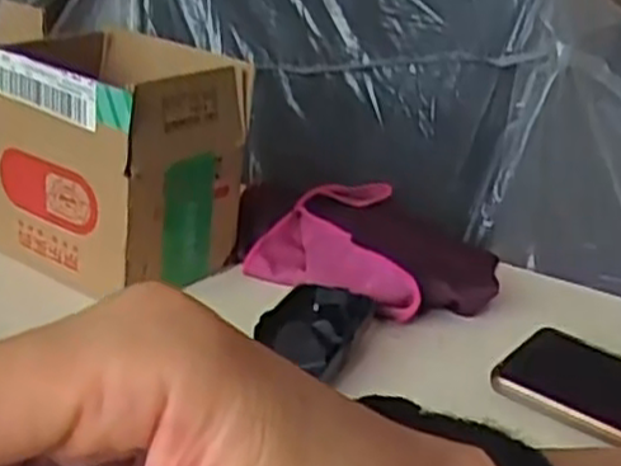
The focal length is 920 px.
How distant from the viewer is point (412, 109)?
85.9 cm

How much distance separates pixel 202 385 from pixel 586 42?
65.9 cm

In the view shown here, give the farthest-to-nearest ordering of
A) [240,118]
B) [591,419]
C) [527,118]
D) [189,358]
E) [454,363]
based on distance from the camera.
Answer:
1. [527,118]
2. [240,118]
3. [454,363]
4. [591,419]
5. [189,358]

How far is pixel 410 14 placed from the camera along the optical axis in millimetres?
842

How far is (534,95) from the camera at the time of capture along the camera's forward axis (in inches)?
30.03

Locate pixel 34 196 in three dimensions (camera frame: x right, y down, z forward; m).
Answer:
(-0.180, -0.024, 0.600)

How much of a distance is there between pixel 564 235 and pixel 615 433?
0.422 metres

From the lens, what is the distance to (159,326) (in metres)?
0.157

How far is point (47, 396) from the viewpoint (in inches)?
5.83

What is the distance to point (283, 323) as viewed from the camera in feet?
1.692

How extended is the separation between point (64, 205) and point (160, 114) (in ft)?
0.292

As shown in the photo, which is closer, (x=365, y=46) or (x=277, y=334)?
(x=277, y=334)

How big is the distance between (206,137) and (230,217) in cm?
7.4

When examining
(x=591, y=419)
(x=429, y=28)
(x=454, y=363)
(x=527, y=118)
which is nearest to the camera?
(x=591, y=419)

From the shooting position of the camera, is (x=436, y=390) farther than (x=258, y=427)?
Yes

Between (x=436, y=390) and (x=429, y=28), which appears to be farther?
(x=429, y=28)

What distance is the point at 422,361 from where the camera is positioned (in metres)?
0.551

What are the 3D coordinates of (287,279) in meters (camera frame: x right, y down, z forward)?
(-0.016, 0.032, 0.632)

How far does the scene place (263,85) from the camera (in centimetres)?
95.7

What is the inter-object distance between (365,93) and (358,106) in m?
0.017

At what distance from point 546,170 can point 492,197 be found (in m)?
0.082

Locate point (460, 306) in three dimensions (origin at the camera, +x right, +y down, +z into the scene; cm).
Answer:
(9.7, 4.8, 59.7)

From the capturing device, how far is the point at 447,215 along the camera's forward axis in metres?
0.892
